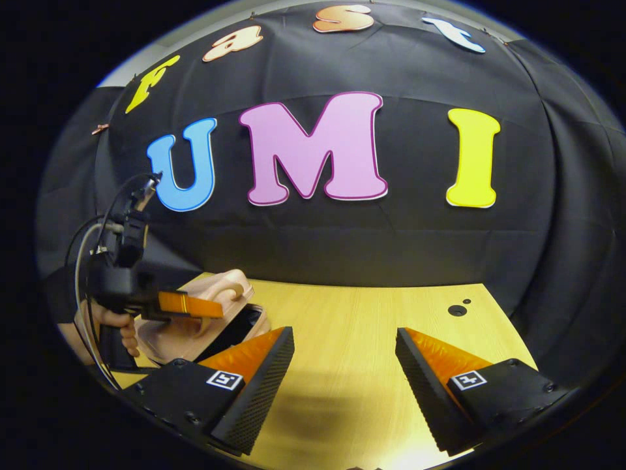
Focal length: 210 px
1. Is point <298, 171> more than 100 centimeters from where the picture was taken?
no
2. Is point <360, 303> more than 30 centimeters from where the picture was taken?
yes
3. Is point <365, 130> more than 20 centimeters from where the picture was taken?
yes
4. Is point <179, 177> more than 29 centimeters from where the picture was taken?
yes
